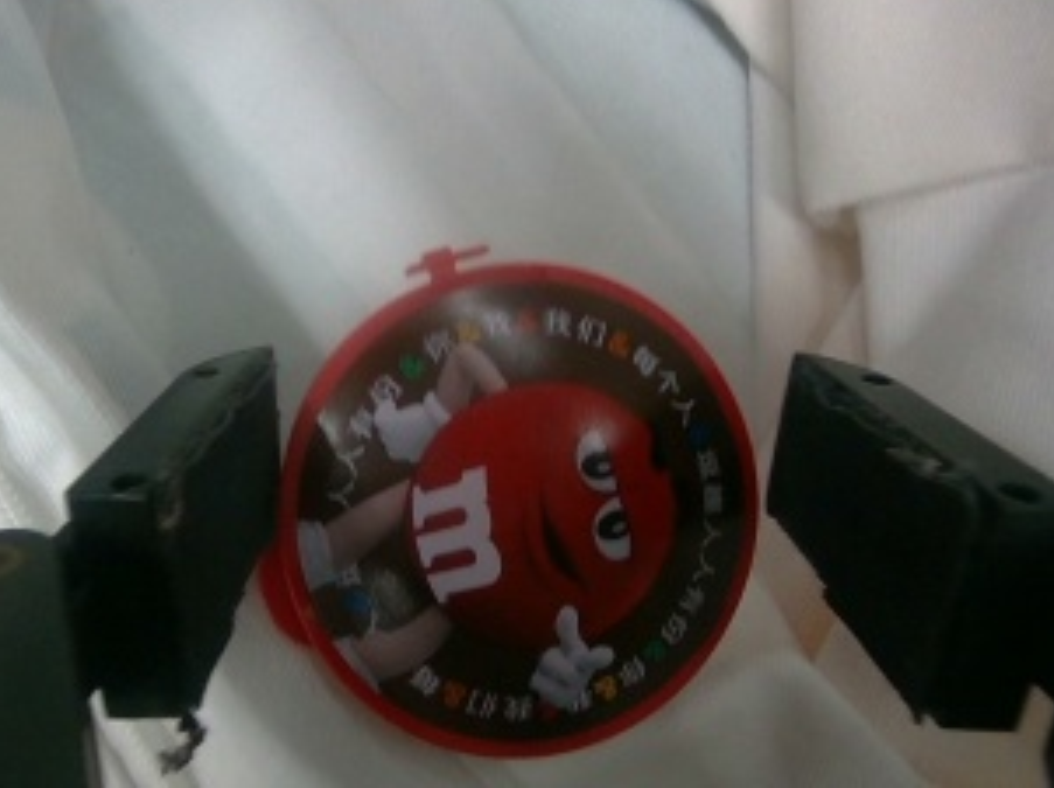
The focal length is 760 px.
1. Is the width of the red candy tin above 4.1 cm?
Yes
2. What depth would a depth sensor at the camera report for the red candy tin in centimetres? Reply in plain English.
The depth is 9.6 cm.
